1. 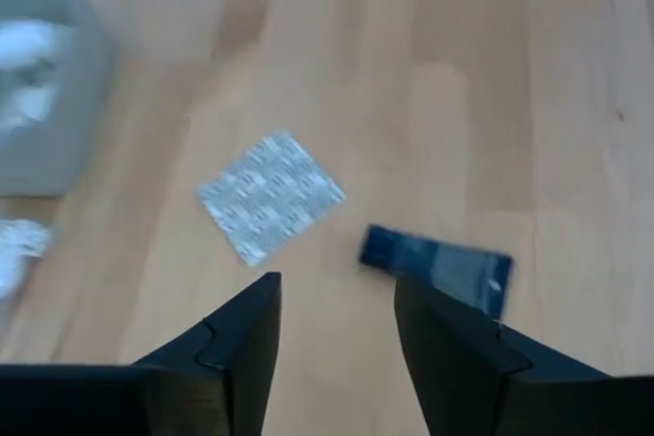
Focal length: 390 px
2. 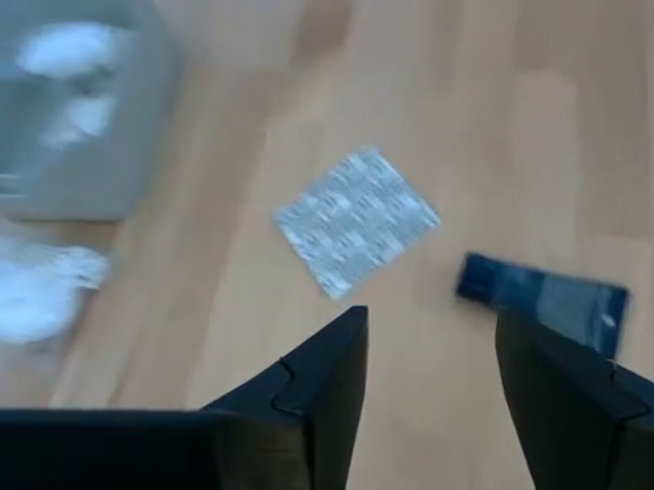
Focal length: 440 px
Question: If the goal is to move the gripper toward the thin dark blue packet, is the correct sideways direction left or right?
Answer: right

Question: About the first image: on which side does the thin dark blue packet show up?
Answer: right

